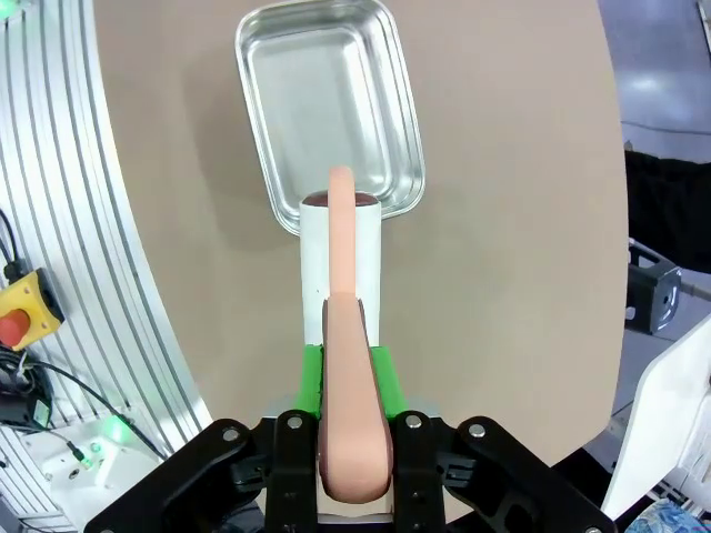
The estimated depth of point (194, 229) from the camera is 33 centimeters.
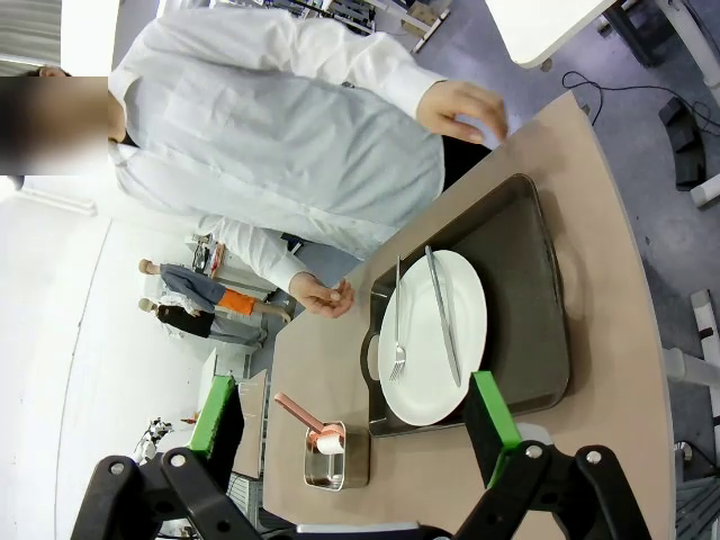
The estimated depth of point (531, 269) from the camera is 46 centimeters.
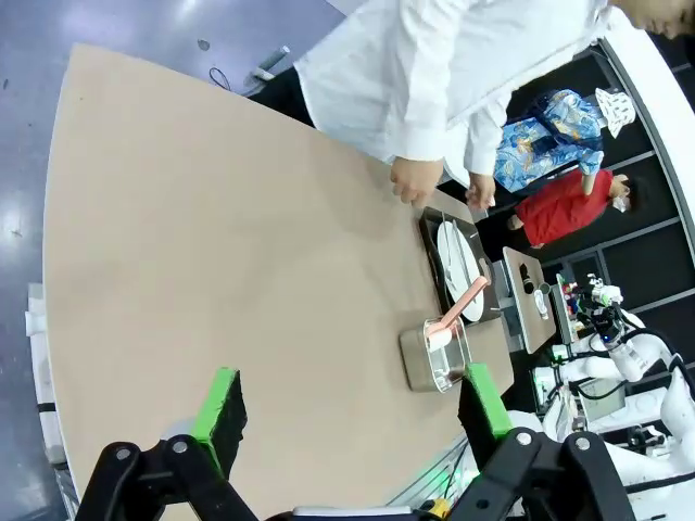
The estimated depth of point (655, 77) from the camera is 292 centimeters.
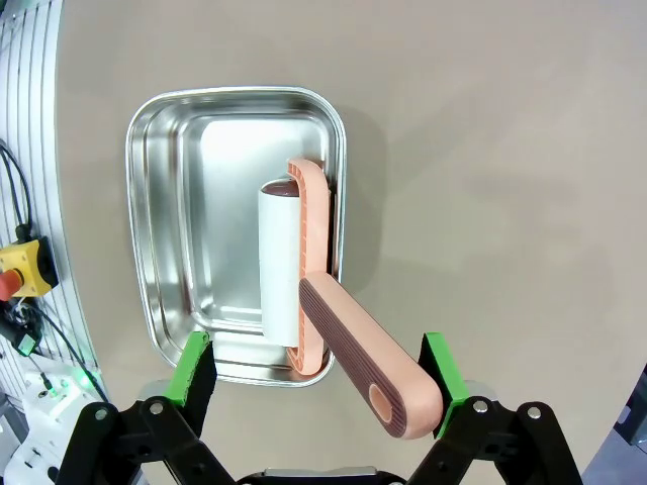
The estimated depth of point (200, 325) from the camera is 28 centimeters.
